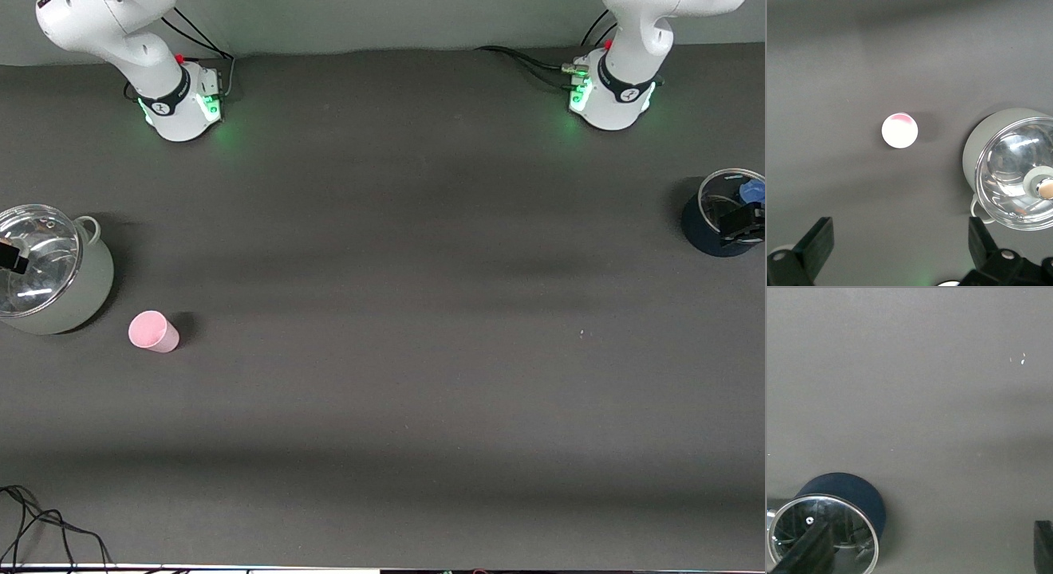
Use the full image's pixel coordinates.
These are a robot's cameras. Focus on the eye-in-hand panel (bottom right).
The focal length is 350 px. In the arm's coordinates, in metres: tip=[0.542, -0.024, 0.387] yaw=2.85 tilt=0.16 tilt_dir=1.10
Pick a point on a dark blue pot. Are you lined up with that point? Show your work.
Dark blue pot: pixel (851, 490)
Where the gripper would land: (956, 391)
Offset right in the picture ≈ -0.171 m
Offset up in the picture ≈ -0.153 m
Picture right, in the arm's axes = (cos(yaw), sin(yaw)) = (cos(2.85), sin(2.85)) = (-0.958, 0.287)
Picture up, in the arm's axes = (-sin(yaw), cos(yaw)) = (-0.287, -0.958)
Move = offset right · picture right + offset up · picture up = -0.171 · (-0.958, 0.287) + (-0.153) · (-0.287, -0.958) = (0.208, 0.097) m
Goal = tip + move = (0.542, -0.024) + (0.208, 0.097) = (0.750, 0.073) m
Length of the move = √(0.208² + 0.097²) = 0.230 m
Lined up (within 0.02 m)? 0.230 ≥ 0.02, so no
